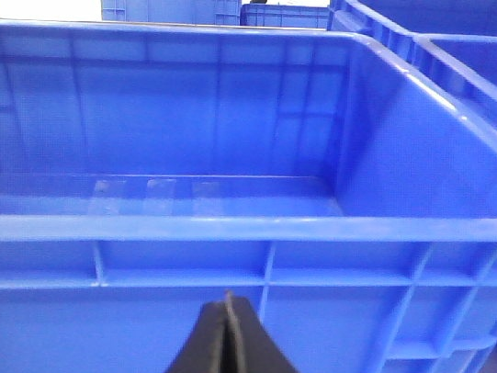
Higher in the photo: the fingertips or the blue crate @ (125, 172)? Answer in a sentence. The blue crate @ (125, 172) is higher in the photo.
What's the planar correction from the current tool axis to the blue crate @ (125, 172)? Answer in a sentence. The alignment correction needed for the blue crate @ (125, 172) in the tool frame is 102 millimetres to the left and 61 millimetres down.
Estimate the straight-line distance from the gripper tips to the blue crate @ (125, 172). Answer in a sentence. The blue crate @ (125, 172) sits 390 millimetres from the gripper's fingertips.
